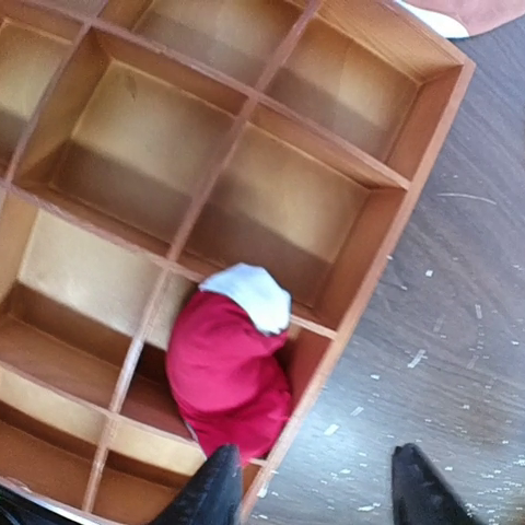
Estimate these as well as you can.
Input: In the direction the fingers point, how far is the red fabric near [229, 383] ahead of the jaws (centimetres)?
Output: 6.6 centimetres in the pointing direction.
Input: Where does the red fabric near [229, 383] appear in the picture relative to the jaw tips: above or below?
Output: The red fabric near [229, 383] appears above the jaw tips in the picture.
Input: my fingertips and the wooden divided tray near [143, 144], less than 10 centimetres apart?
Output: No.
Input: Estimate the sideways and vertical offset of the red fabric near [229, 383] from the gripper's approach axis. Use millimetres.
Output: Go 41 millimetres left and 31 millimetres down.
